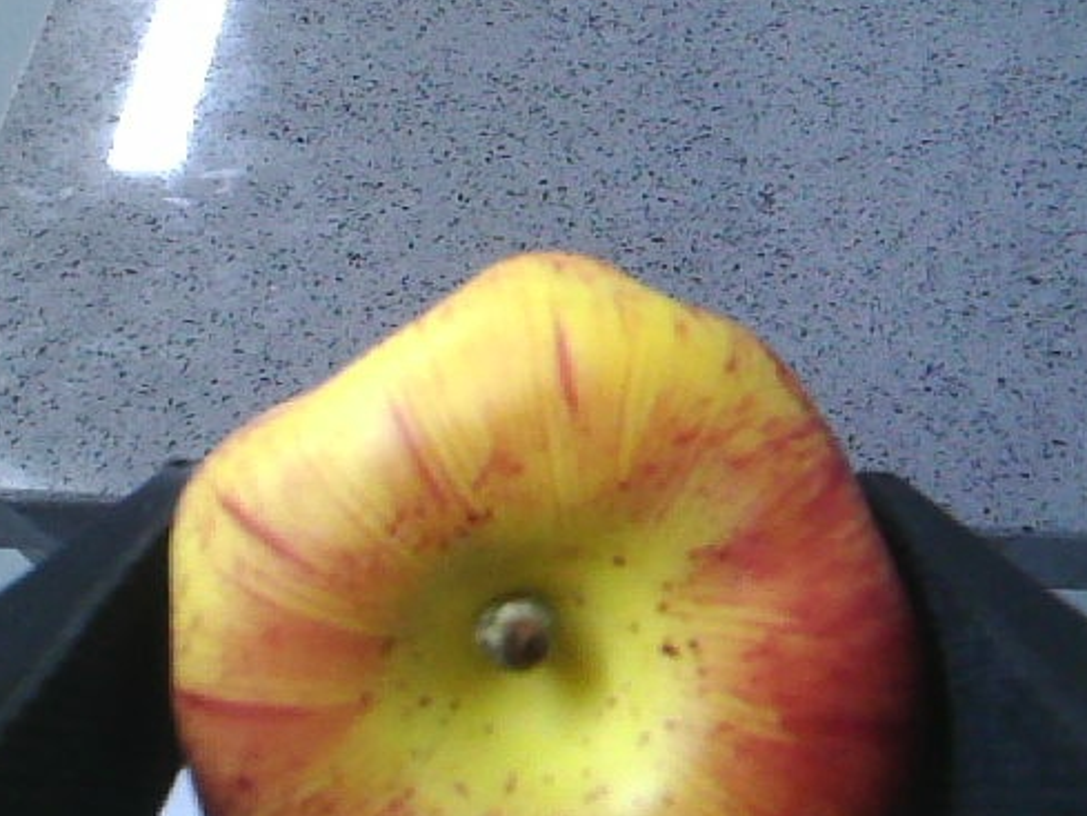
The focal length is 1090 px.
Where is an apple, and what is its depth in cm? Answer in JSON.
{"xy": [550, 574], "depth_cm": 9.1}
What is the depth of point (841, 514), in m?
0.092
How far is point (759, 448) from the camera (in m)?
0.091
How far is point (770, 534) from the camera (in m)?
0.089
